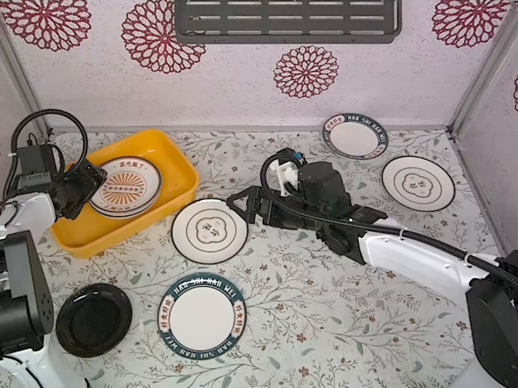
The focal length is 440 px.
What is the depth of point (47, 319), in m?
0.517
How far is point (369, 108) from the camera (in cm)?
126.1
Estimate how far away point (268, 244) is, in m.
1.013
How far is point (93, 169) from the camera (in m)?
0.894
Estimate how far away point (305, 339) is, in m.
0.870
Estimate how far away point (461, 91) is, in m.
1.206
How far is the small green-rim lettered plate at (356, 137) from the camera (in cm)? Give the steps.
Endpoints: (321, 137), (391, 137)
Real size: about 19.4 cm
Size in the image = 391 - 321 = 70 px
Depth = focal length * real size / size in the image = 440 * 19.4 / 70 = 121.9 cm
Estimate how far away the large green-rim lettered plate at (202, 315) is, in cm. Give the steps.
Endpoints: (171, 284), (233, 346)
Real size: about 18.1 cm
Size in the image = sqrt((233 - 171)^2 + (346 - 284)^2) = 88 px
Depth = focal length * real size / size in the image = 440 * 18.1 / 88 = 90.5 cm
